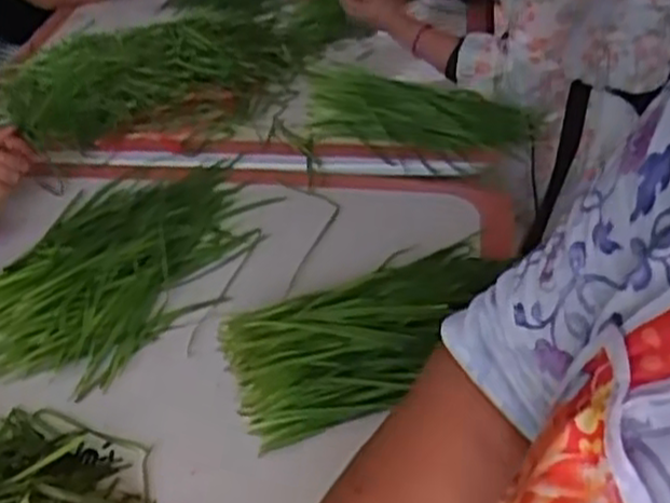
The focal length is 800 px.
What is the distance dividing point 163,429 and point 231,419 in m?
0.062

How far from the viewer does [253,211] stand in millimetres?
961

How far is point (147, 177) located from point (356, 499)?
0.787 metres

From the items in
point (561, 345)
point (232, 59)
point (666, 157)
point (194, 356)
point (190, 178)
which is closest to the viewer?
point (666, 157)

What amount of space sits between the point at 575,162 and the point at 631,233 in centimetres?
119.7

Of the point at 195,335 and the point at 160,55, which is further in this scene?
the point at 160,55

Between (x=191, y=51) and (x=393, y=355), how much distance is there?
2.179 ft

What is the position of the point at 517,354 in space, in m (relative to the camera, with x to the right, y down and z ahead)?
(0.077, 0.043, 0.341)

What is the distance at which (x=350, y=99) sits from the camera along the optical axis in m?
1.094

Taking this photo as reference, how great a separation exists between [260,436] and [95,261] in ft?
0.959

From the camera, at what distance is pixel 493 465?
34.7 cm

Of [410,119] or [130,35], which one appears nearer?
[410,119]

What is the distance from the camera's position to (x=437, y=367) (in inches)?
14.79

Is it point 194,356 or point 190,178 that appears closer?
point 194,356

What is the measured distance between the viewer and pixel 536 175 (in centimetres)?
131.4

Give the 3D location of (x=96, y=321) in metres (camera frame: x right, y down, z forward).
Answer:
(-0.241, 0.070, 0.806)

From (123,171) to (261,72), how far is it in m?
0.258

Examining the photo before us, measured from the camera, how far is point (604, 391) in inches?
9.23

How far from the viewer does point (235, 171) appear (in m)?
1.050

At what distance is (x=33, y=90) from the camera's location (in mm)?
1255

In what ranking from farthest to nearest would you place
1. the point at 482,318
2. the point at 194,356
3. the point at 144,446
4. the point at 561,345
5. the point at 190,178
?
the point at 190,178 > the point at 194,356 > the point at 144,446 > the point at 482,318 > the point at 561,345

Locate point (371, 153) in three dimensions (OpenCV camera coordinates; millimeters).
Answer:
(48, -128, 1052)

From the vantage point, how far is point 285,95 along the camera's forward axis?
115.2 centimetres
